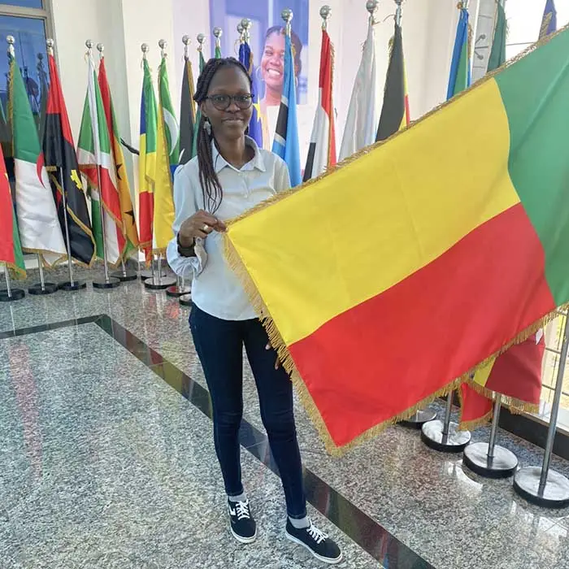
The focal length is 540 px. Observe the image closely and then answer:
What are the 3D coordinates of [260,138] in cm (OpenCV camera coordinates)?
(-16, -98, 362)

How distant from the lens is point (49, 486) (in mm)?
2018

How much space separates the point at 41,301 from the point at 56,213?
2.31 ft

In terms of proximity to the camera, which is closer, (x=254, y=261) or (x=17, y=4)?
(x=254, y=261)

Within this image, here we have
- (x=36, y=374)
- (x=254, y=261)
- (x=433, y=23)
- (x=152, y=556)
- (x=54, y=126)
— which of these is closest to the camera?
(x=254, y=261)

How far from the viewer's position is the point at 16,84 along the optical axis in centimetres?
396

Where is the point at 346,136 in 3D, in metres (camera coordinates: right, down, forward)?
(0.35, -0.83, 3.04)

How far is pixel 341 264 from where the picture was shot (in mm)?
1344

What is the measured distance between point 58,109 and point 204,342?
3.35 meters

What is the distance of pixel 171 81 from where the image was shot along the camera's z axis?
15.5 ft

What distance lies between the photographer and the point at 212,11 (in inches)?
193

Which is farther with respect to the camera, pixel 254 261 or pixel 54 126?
pixel 54 126

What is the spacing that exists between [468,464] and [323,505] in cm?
63

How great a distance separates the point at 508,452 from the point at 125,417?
5.54 feet

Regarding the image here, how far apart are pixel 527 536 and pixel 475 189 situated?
117 centimetres

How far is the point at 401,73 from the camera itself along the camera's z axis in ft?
9.05

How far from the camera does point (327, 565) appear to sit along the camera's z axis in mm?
1625

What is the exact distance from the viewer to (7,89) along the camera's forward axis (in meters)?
4.13

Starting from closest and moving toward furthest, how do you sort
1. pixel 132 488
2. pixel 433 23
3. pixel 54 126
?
1. pixel 132 488
2. pixel 54 126
3. pixel 433 23

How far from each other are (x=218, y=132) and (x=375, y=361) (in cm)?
74

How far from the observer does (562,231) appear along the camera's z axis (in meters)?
1.48

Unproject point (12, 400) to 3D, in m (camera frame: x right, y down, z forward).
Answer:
(-1.35, 0.57, 2.67)

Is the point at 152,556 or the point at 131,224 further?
the point at 131,224
